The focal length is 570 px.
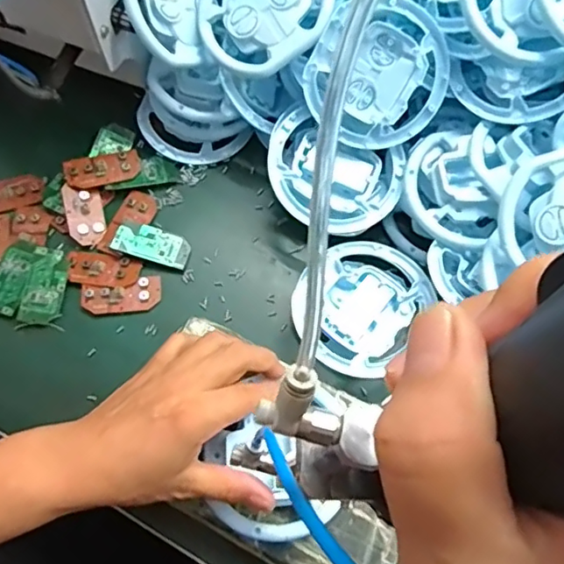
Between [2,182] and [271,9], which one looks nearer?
[271,9]

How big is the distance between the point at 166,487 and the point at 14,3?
39.6 cm

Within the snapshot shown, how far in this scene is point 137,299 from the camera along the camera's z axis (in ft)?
1.48

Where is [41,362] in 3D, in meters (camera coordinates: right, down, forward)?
(-0.183, 0.061, 0.435)

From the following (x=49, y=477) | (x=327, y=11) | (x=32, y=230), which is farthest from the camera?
(x=32, y=230)

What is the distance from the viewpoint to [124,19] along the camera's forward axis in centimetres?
42.7

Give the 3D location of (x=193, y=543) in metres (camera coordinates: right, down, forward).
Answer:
(-0.061, 0.179, 0.390)

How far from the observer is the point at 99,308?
44.6 centimetres

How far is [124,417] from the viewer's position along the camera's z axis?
33.8 centimetres

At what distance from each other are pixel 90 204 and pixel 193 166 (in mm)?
93

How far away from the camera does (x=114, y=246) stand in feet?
1.50

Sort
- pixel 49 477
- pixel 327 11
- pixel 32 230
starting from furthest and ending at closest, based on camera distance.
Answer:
pixel 32 230 > pixel 327 11 > pixel 49 477

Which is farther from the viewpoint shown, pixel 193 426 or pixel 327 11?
pixel 327 11

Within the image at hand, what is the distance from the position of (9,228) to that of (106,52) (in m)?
0.17

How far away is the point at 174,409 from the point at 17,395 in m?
0.16

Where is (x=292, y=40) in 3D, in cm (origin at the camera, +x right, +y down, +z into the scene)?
(0.8, -17.8, 42.2)

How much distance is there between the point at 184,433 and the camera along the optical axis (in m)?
0.33

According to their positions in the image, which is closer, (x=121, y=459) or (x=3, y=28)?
(x=121, y=459)

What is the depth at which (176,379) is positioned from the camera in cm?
34.8

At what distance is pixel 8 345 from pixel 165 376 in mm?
164

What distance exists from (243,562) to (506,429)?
0.34 meters

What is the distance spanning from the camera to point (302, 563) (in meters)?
0.36

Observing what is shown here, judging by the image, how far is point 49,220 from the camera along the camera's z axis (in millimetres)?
476
